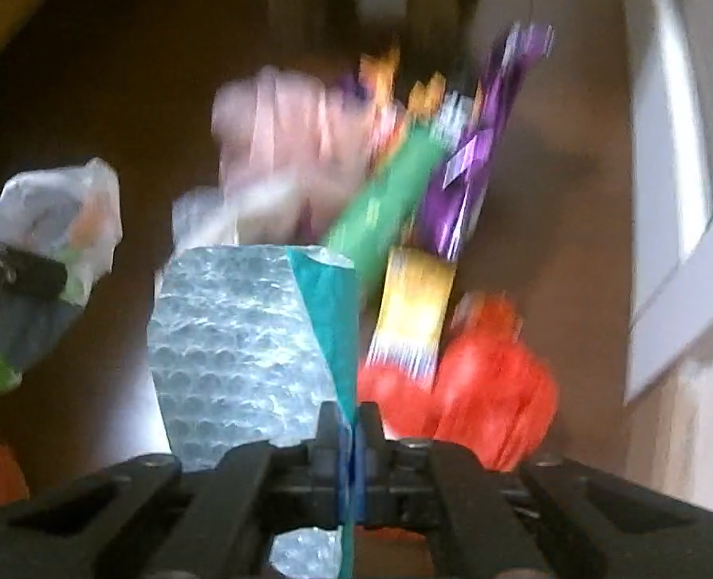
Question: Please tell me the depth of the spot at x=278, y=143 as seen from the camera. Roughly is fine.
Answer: 40 cm

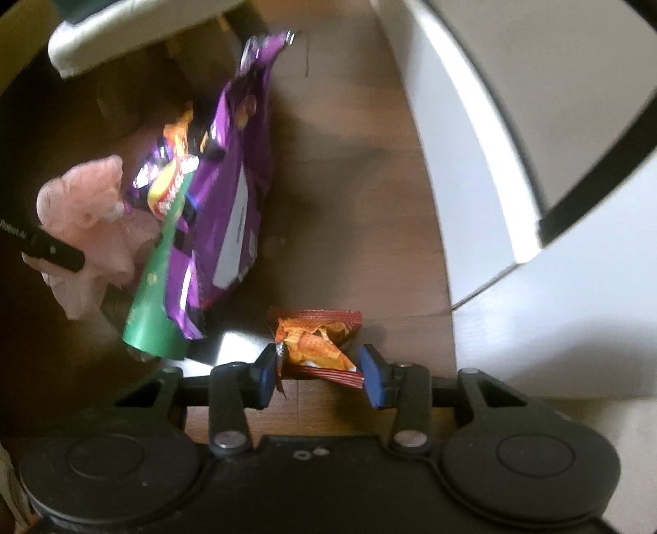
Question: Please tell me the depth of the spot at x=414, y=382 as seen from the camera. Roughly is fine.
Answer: 8 cm

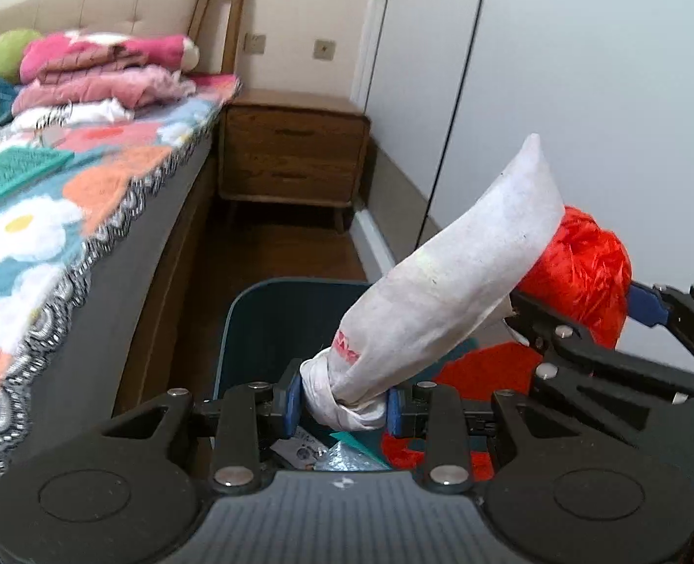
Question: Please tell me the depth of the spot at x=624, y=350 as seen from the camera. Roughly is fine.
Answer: 30 cm

